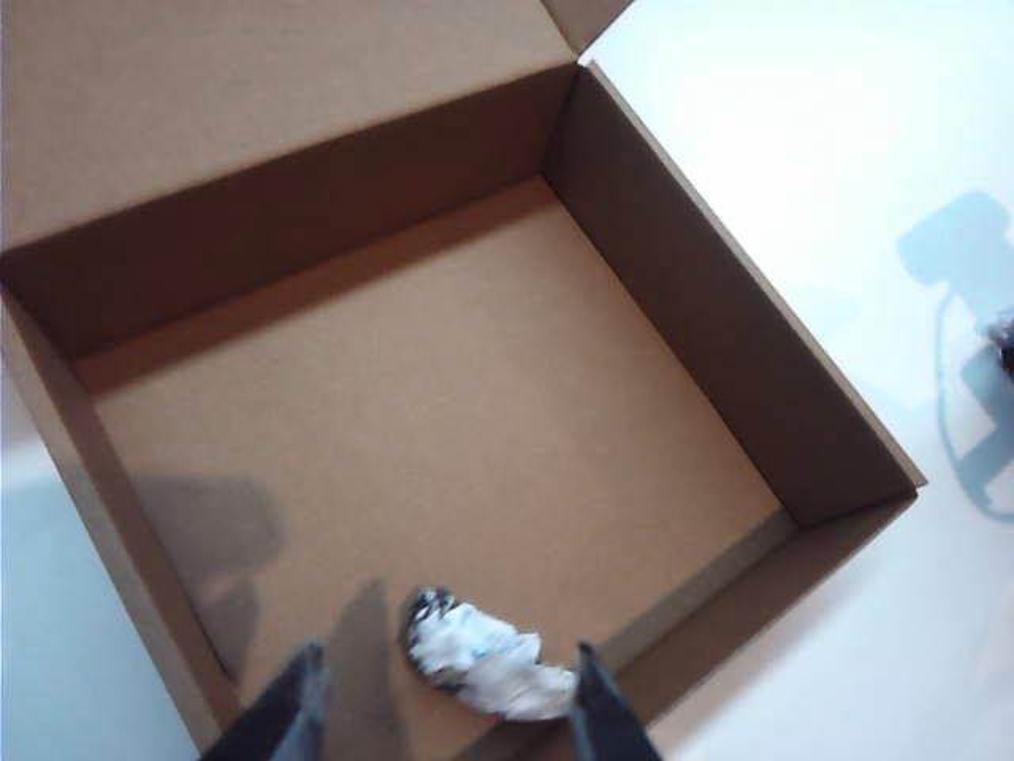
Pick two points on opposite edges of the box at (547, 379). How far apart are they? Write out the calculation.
Real size ≈ 23.4 cm
Endpoints: (16, 379), (845, 379)
Size in the image = 845 − 16 = 829 px
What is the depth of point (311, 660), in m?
0.090
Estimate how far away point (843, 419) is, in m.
0.236
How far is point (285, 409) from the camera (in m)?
0.248
